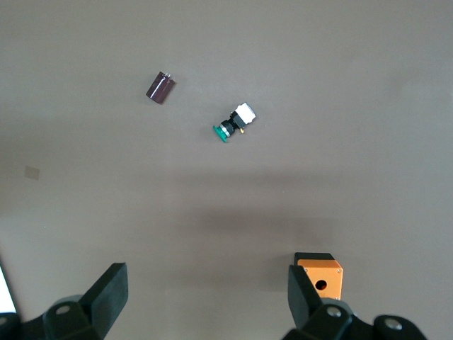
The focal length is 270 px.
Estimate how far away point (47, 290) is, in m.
0.593
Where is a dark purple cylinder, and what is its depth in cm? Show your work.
Location: (161, 86)
Opposite edges: (153, 100), (168, 75)
Size in pixels = √((168 - 153)² + (100 - 75)²) = 29 px
Real size ≈ 5.3 cm
Depth = focal length · real size / size in pixels = 270 · 5.3 / 29 = 49.3 cm
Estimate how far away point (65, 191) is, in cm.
55.7
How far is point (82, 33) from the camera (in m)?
0.507
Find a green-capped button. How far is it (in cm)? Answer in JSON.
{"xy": [233, 124], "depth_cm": 50.7}
